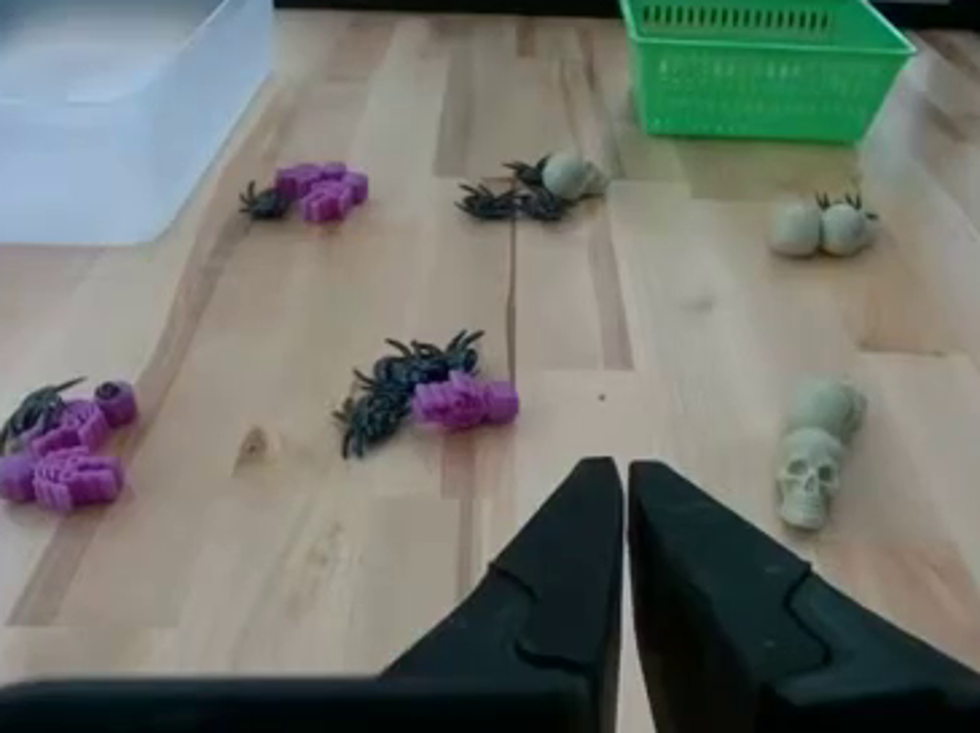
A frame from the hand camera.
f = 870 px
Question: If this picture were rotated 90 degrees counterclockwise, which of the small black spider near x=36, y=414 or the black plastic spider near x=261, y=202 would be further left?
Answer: the black plastic spider

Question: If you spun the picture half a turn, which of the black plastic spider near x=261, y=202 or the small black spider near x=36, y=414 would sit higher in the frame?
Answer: the small black spider

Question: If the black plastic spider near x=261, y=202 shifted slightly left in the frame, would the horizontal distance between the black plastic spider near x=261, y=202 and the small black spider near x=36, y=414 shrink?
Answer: yes

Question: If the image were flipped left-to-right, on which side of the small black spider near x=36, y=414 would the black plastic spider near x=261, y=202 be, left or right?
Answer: left

